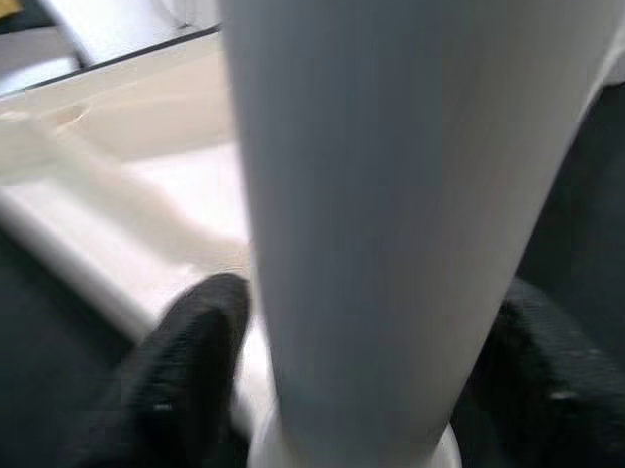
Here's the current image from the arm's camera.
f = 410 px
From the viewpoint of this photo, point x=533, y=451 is 6.3 cm away.
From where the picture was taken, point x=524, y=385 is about 6.4 cm away.
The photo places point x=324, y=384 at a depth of 6.7 cm.
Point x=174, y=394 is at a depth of 6.0 cm.
